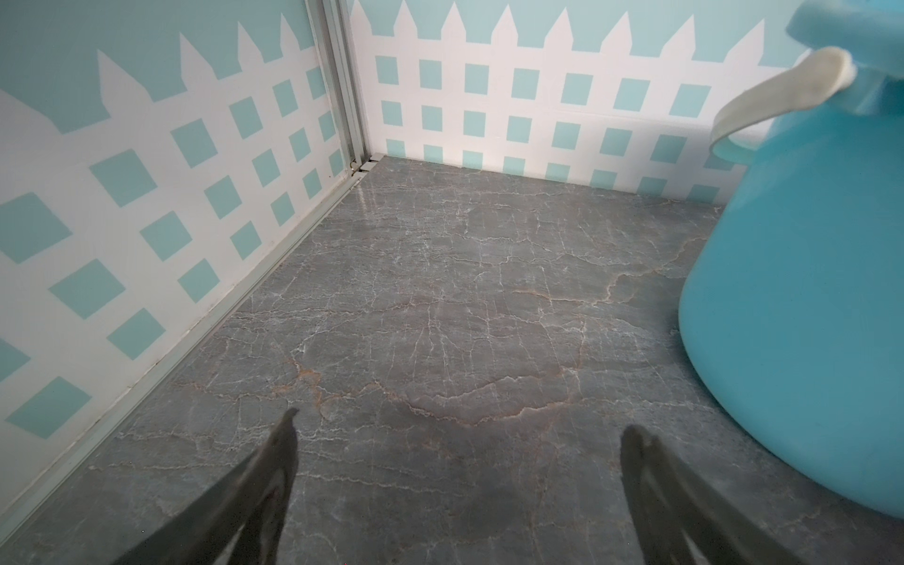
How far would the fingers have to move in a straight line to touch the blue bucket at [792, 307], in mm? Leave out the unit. 167
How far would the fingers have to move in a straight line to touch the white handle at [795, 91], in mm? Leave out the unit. 176
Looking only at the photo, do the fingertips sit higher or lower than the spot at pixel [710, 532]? higher
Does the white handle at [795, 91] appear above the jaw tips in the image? yes
